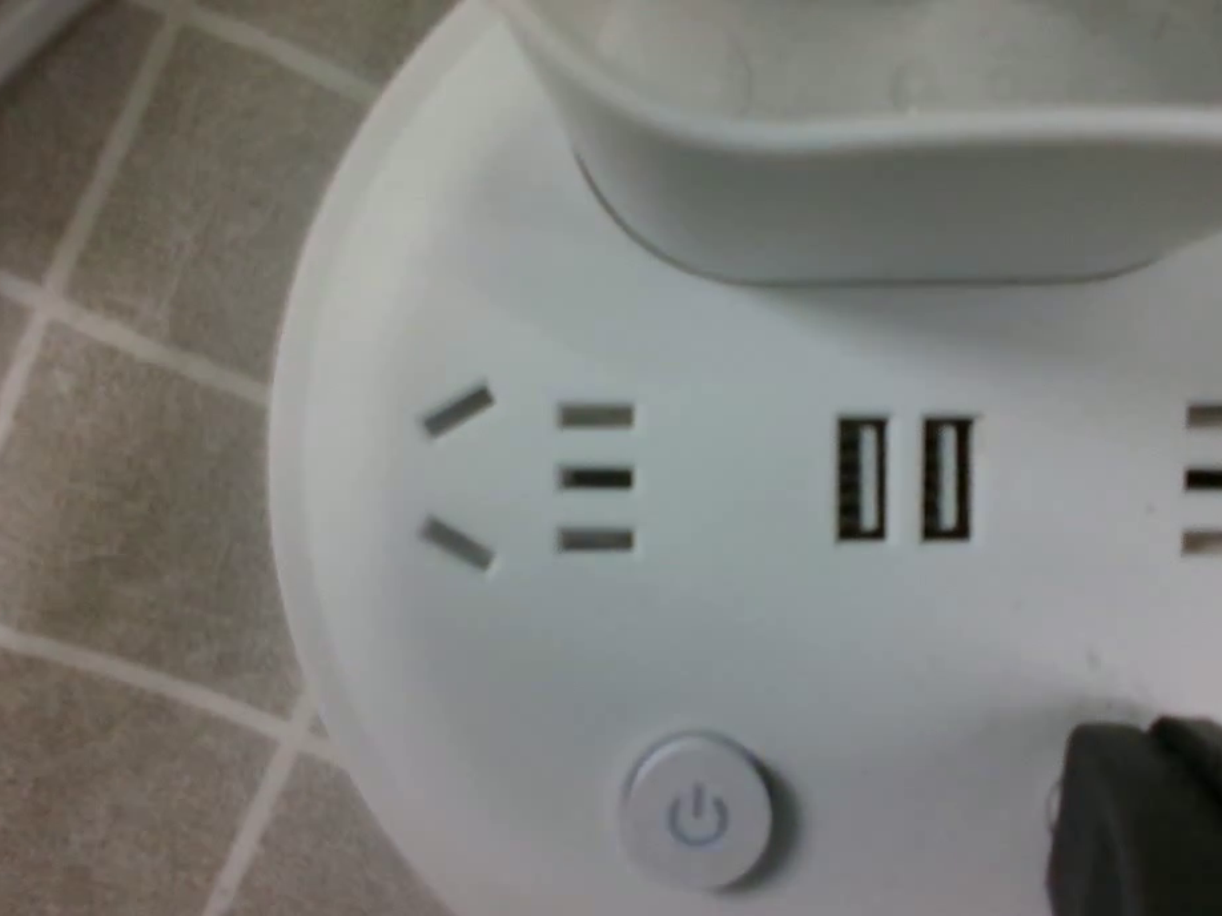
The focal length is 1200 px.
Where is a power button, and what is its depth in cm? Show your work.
Pixel: (695, 811)
Endpoints: (683, 887), (715, 736)
Apparent size = √((715 - 683)² + (887 - 736)²) = 154 px
Actual size ≈ 1.6 cm
Distance from the camera = focal length × actual size / apparent size = 1200 × 1.6 / 154 = 12.5 cm
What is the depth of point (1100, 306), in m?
0.12
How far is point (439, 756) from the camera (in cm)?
12.6
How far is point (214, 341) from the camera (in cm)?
14.9
